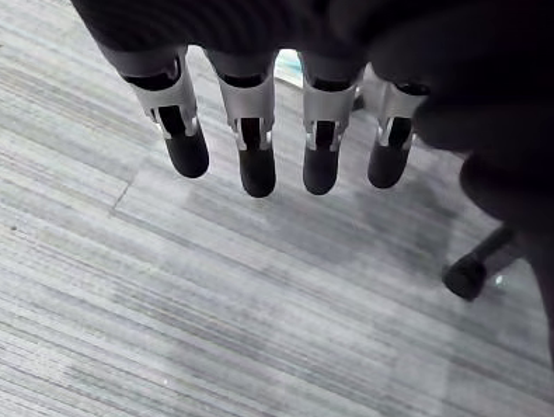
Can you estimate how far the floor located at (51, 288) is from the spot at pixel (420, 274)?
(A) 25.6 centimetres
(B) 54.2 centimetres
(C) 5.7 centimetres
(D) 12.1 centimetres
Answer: B
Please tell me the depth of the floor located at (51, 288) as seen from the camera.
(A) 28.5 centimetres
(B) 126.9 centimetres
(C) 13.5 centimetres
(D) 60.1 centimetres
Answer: D
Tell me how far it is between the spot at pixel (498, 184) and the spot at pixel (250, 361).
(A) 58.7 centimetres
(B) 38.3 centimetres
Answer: A
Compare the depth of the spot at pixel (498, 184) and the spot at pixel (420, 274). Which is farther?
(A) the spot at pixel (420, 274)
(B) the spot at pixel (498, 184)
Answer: A
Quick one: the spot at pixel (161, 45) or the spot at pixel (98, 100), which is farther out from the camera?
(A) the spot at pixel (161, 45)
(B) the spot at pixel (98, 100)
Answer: B
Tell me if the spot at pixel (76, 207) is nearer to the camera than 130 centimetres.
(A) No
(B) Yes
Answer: B
